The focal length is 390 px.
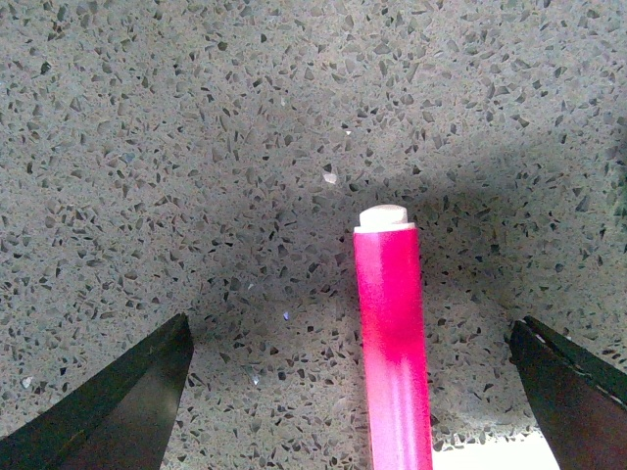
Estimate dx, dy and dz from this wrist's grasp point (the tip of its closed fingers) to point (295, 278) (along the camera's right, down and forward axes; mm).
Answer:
(-13, -13, 0)

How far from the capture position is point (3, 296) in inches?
4.09

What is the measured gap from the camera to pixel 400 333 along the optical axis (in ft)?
0.290

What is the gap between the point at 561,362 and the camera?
3.16 inches

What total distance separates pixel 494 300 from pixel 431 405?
3.2 cm

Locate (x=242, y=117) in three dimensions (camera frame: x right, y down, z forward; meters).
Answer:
(-0.018, -0.032, 0.100)

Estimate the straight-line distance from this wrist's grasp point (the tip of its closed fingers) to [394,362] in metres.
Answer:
0.016

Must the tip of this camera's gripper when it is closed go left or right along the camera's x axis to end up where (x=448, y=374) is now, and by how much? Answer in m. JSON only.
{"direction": "right", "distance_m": 0.027}

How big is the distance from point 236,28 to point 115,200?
0.054 m

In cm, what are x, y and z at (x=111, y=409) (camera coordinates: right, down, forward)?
(-3.5, 3.0, 6.7)

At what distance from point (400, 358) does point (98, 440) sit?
61 mm

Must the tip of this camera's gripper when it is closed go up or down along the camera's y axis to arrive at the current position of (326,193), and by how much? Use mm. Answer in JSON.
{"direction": "up", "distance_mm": 34}

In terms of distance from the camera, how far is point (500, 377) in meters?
0.100

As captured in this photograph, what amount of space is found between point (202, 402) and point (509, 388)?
8.0cm

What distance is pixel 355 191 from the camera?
99 millimetres

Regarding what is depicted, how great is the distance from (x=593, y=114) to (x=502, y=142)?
0.024 metres

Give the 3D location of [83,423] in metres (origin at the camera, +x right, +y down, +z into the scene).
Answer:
(-0.038, 0.030, 0.063)

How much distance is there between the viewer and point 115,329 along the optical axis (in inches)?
4.06

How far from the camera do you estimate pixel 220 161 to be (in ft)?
0.330

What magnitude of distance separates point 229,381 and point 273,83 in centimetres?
7.8

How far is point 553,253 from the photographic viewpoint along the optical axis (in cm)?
9.8

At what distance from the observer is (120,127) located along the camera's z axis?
0.101 meters
